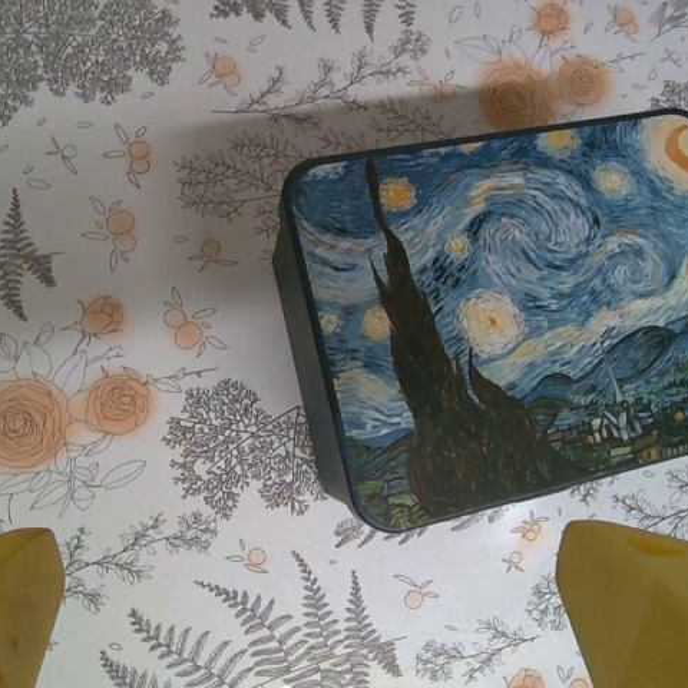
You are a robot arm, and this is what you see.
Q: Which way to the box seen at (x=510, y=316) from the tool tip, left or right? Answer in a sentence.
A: To bring the tool in line with the box, nudge it right.
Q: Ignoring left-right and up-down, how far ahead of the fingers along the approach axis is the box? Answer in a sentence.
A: The gripper's remaining advance to be level with the box is 4.3 inches.
